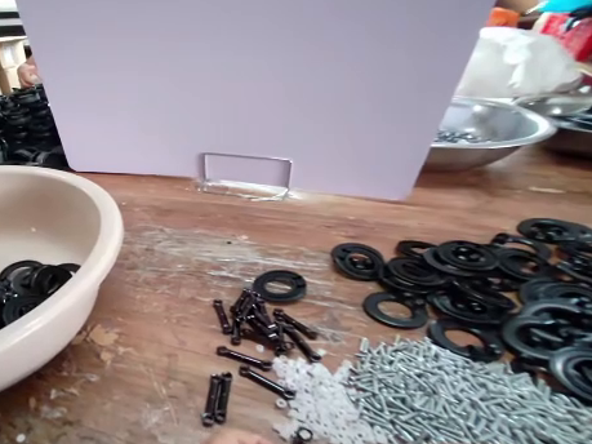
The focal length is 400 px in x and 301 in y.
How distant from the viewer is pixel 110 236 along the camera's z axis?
1.104ft

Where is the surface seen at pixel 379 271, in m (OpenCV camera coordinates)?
(0.087, 0.077, 0.539)

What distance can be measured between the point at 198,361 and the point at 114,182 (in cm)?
47.8

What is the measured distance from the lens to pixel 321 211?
2.206 ft

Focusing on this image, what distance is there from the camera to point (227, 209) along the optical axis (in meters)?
0.643

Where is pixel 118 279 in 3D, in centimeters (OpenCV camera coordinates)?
(-21.6, 9.8, 47.0)

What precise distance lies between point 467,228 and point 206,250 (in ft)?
1.193

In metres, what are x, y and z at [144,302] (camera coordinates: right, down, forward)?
(-0.169, 0.125, 0.441)

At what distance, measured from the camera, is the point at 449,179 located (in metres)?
0.814

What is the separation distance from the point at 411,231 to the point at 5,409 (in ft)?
1.864

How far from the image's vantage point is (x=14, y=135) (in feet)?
2.492

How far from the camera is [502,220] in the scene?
0.714 metres

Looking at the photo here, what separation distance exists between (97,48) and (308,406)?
614 mm

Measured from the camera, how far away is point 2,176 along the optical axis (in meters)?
0.404

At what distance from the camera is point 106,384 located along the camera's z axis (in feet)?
1.137

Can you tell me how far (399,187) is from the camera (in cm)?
69.3
